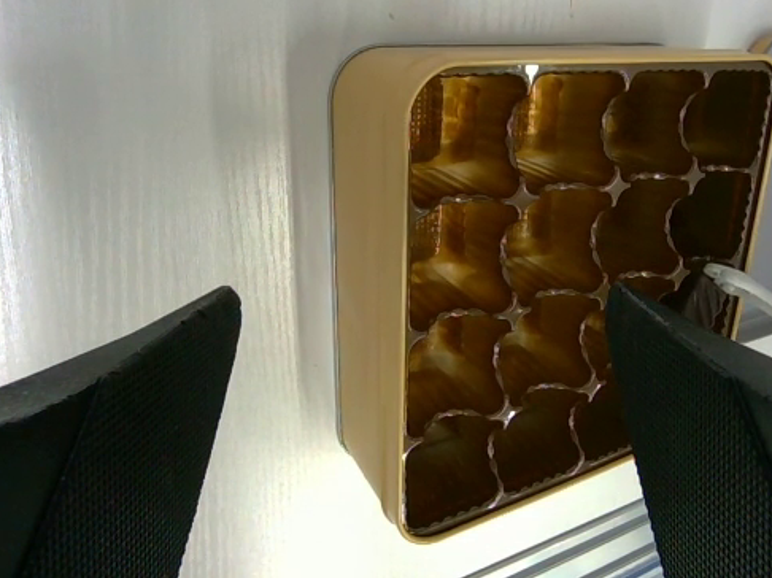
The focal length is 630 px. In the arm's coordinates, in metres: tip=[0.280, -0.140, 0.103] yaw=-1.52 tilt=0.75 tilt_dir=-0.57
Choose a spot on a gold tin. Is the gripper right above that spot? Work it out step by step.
Gold tin: pixel (367, 310)
Spot straight below the gripper: (295, 202)
Gap right in the image ≈ 0.013 m
Gap up in the image ≈ -0.033 m
Image right, in the arm's axes = (cos(yaw), sin(yaw)) = (cos(-1.52), sin(-1.52)) = (0.051, -0.999)
Image up, in the arm's axes = (-sin(yaw), cos(yaw)) = (0.999, 0.051)
Move = gap right * image right + gap up * image up = 0.013 * (0.051, -0.999) + (-0.033) * (0.999, 0.051) = (-0.032, -0.015) m
New position = tip + move = (0.280, -0.140) + (-0.032, -0.015) = (0.248, -0.155) m
Distance to move = sqrt((-0.032)^2 + (-0.015)^2) = 0.035 m
Lined up (within 0.02 m)? 0.035 >= 0.02, so no
